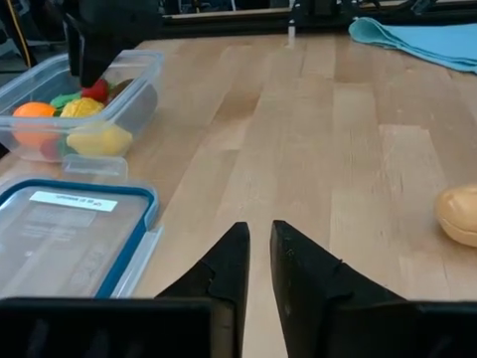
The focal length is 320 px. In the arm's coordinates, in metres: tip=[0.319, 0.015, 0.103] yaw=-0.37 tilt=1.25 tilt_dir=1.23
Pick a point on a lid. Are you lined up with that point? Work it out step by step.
Lid: pixel (31, 239)
Where the gripper would land if it went straight down: below the image
Gap right in the image ≈ -0.194 m
Gap up in the image ≈ 0.111 m
Image right, in the arm's axes = (cos(yaw), sin(yaw)) = (cos(-0.37), sin(-0.37)) = (0.932, -0.362)
Image up, in the arm's axes = (-sin(yaw), cos(yaw)) = (0.362, 0.932)
Move = gap right · image right + gap up · image up = -0.194 · (0.932, -0.362) + 0.111 · (0.362, 0.932) = (-0.141, 0.174) m
Goal = tip + move = (0.319, 0.015) + (-0.141, 0.174) = (0.178, 0.189) m
Distance to move = √((-0.141)² + 0.174²) = 0.224 m
Lined up (within 0.02 m)? 0.224 ≥ 0.02, so no
